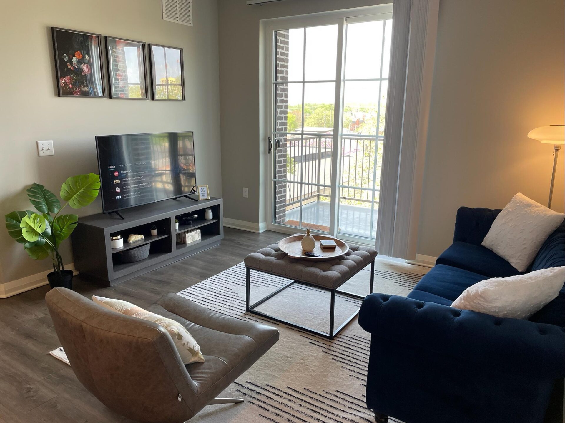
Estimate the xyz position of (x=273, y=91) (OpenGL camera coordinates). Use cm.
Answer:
(-10, 138, -470)

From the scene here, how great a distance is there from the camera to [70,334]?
1487mm

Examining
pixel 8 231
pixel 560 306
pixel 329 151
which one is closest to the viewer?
pixel 560 306

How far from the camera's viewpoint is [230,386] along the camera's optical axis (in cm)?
219

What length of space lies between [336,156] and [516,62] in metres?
1.80

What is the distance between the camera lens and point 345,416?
1990 mm

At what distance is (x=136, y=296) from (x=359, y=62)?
3.01 m

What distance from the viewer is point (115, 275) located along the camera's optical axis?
11.1 ft

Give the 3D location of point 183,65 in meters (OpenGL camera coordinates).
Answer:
(-1.06, 1.56, -4.38)

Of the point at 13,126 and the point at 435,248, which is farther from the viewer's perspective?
the point at 435,248

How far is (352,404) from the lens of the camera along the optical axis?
2070mm

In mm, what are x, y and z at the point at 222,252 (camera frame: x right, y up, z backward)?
(-628, -423, -4270)

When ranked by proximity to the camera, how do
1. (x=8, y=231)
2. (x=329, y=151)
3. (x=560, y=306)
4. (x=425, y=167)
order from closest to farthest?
(x=560, y=306)
(x=8, y=231)
(x=425, y=167)
(x=329, y=151)

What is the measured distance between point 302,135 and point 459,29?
185cm

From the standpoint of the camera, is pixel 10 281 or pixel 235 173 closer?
pixel 10 281

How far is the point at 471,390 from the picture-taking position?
1.58 m

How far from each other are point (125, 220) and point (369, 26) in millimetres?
2909

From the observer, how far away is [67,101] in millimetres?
3391

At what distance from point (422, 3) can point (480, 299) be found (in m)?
2.82

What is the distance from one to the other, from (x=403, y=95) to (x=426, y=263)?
1591 millimetres

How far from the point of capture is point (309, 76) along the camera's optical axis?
4.40 meters

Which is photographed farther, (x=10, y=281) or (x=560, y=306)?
(x=10, y=281)

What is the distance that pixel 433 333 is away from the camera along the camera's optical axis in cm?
158
